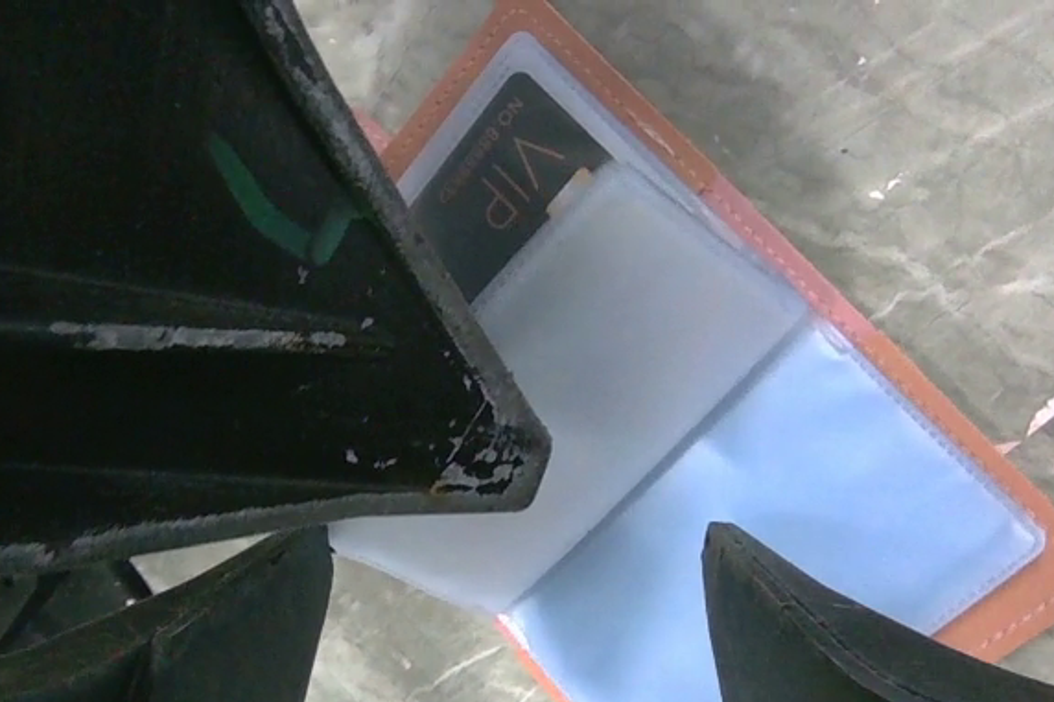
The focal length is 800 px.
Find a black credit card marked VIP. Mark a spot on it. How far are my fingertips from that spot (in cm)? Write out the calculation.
Where the fingertips would meet: pixel (512, 539), depth ≈ 14.9 cm
Black credit card marked VIP: pixel (526, 148), depth ≈ 15.2 cm
Forward = object depth - fingertip depth = 15.2 - 14.9 = 0.3 cm
Right of the fingertips ≈ 0.2 cm
Down from the fingertips ≈ -7.4 cm
Straight-line distance = √(forward² + right² + down²) = √(0.3² + 0.2² + (-7.4)²) = 7.4 cm
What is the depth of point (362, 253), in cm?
9.0
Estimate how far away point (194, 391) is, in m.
0.087
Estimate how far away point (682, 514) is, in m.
0.165
